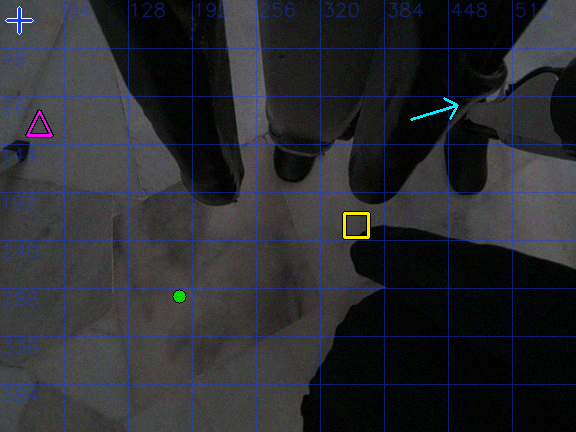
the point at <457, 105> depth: 2.5 inches
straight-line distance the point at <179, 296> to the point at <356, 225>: 13.0 inches
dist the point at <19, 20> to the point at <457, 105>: 30.7 inches
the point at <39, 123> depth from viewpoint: 23.4 inches
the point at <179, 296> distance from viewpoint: 24.2 inches
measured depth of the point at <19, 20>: 23.3 inches
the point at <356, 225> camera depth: 24.6 inches
